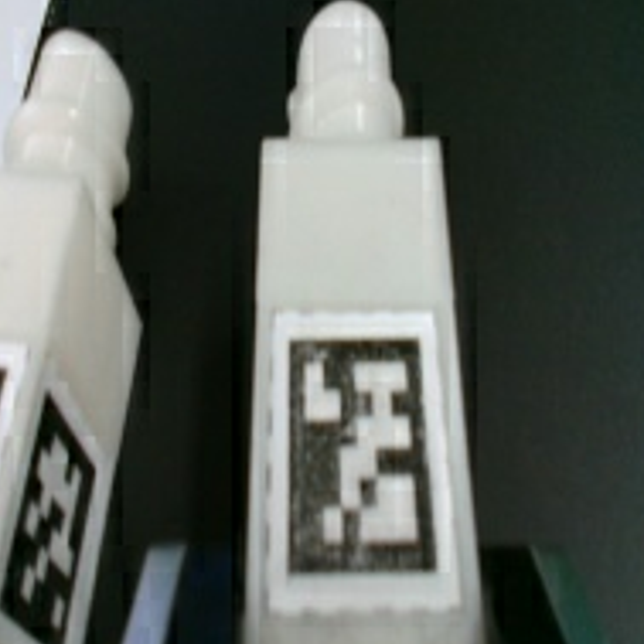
The range from the camera to the spot at pixel (56, 580) is 8.8 centimeters.
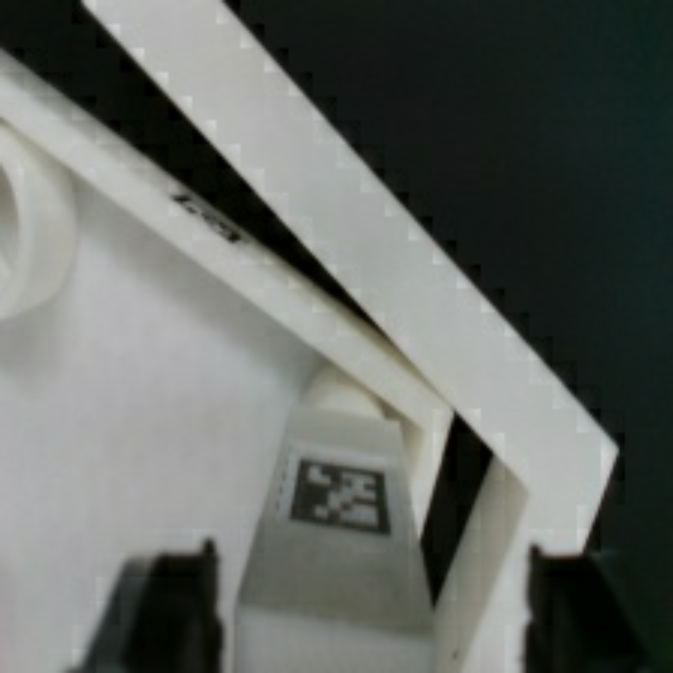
The range from the camera to the spot at pixel (341, 584) is 7.8 centimeters.
